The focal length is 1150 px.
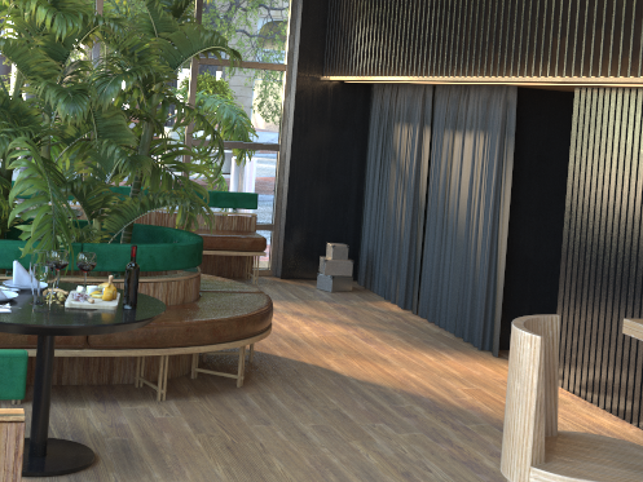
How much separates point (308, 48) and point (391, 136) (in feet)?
4.31

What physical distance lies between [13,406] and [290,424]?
4.98 feet

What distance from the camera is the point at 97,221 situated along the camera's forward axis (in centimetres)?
749

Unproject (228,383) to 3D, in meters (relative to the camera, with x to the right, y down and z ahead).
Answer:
(-0.58, 0.88, 7.30)

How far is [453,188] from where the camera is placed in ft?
31.2

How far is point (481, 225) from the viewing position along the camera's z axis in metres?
8.95

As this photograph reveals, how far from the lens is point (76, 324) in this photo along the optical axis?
16.4 feet

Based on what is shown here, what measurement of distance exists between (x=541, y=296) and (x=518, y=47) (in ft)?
7.56

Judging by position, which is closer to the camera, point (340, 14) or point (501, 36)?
point (501, 36)

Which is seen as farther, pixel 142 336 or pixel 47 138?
pixel 47 138

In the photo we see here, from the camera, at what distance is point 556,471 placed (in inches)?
142

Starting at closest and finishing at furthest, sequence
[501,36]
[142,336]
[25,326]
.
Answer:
[25,326]
[142,336]
[501,36]

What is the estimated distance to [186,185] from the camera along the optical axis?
8.35 m

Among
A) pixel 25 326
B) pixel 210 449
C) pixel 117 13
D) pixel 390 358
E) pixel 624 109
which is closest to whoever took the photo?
pixel 25 326

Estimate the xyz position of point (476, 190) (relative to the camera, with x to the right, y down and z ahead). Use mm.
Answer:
(1219, -400, 9026)

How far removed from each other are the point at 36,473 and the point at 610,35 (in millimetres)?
3845

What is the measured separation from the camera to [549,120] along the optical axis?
8.83 m

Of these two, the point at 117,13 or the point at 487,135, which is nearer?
the point at 487,135

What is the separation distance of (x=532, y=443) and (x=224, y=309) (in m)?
3.76

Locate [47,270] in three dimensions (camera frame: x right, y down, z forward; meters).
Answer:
(-1.23, 0.13, 5.20)

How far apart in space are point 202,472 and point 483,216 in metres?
3.97

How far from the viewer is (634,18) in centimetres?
616

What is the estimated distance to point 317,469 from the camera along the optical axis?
575cm
